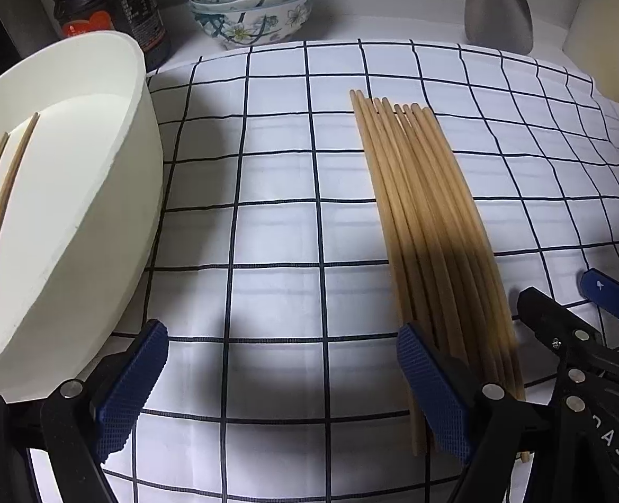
### Give the 3D distance separating point x=86, y=223 and the checked cloth at x=284, y=222.
[A] 5 cm [B] 11 cm [C] 21 cm
[B]

### Give the 3D distance separating point x=364, y=368 and point x=75, y=11.
[A] 34 cm [B] 16 cm
[A]

### Give the 3D distance separating point x=293, y=286 and point x=92, y=113.
[A] 10 cm [B] 21 cm [C] 5 cm
[B]

### Give the 3D distance separating point x=324, y=485 and point x=518, y=100.
[A] 32 cm [B] 15 cm
[A]

